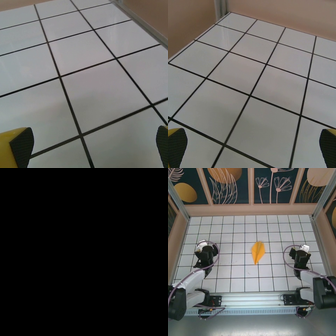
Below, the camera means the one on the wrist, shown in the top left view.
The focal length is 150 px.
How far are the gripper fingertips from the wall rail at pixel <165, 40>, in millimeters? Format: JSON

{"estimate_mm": 261}

